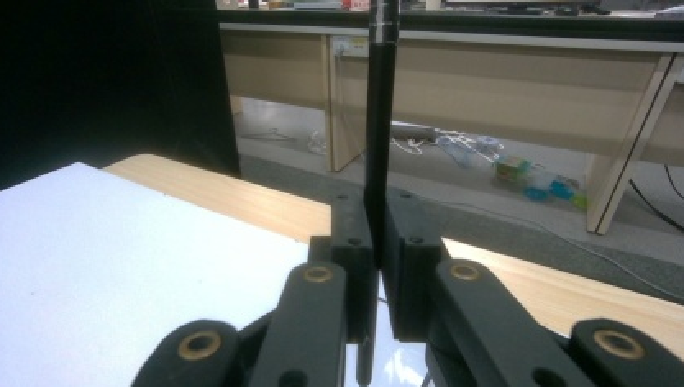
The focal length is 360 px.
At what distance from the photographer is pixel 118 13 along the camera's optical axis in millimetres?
1025

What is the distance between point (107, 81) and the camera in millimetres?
1007

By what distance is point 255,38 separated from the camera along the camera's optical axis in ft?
5.241

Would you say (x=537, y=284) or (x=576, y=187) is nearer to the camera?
(x=537, y=284)

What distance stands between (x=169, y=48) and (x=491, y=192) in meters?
1.408

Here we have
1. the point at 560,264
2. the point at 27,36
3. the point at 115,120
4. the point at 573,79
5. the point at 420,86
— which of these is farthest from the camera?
the point at 420,86

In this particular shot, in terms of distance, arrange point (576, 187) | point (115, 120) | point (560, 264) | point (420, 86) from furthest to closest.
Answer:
point (576, 187)
point (420, 86)
point (560, 264)
point (115, 120)

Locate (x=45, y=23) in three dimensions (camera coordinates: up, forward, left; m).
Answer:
(0.405, 0.838, 0.707)

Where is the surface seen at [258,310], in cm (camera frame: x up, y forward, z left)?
(-9.2, 27.9, 6.6)

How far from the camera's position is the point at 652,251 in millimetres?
1279

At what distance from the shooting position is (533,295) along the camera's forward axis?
12.25 inches

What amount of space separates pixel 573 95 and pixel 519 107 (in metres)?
0.163

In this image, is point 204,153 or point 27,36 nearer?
point 27,36

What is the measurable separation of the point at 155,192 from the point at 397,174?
4.676 ft

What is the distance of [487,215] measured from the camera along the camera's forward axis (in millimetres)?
1474

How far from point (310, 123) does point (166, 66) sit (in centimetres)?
121.1

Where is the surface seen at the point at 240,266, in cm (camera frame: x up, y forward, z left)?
(-6.6, 32.3, 9.2)

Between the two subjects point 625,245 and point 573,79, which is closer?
point 573,79

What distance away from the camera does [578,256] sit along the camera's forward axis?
1268mm

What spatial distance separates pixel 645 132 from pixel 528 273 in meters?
1.127

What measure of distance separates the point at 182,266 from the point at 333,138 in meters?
1.398

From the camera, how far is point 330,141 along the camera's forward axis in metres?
1.694

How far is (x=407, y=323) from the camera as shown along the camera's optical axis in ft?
0.266
